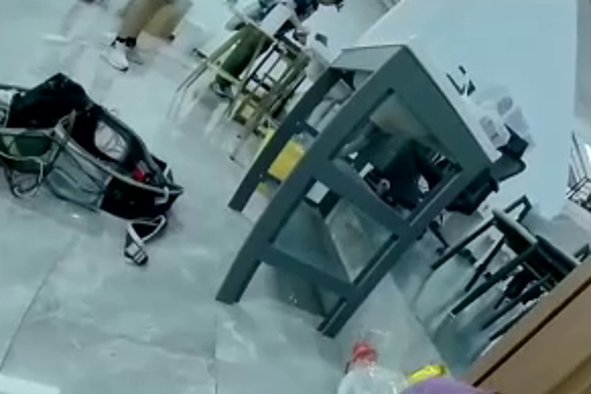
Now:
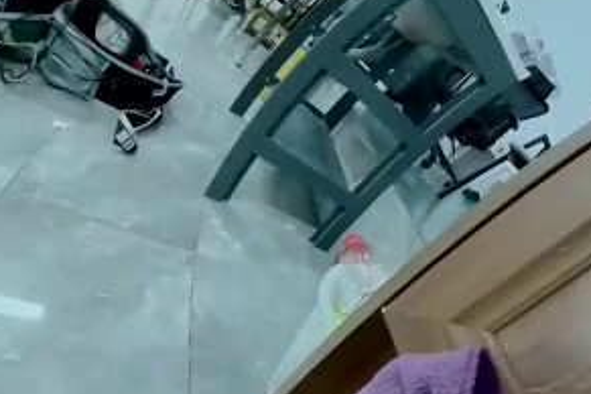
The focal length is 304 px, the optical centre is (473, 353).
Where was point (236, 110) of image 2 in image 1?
[235, 206]
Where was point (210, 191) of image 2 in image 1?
[220, 296]
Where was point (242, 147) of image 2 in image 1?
[247, 255]
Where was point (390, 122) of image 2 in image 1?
[382, 219]
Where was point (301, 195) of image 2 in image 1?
[305, 289]
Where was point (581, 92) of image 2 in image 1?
[554, 141]
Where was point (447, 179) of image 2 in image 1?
[438, 245]
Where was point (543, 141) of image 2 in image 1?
[523, 202]
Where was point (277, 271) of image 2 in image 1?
[291, 365]
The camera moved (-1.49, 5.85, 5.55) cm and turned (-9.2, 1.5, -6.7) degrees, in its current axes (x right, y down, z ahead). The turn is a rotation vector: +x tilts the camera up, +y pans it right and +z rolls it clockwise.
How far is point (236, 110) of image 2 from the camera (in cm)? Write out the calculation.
Match in image 1: (235, 206)
Lens distortion: too large to triangulate
Depth by eye ≈ 78.8 cm
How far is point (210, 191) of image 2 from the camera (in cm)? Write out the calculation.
Match in image 1: (220, 296)
Lens distortion: too large to triangulate
Depth by eye ≈ 54.5 cm
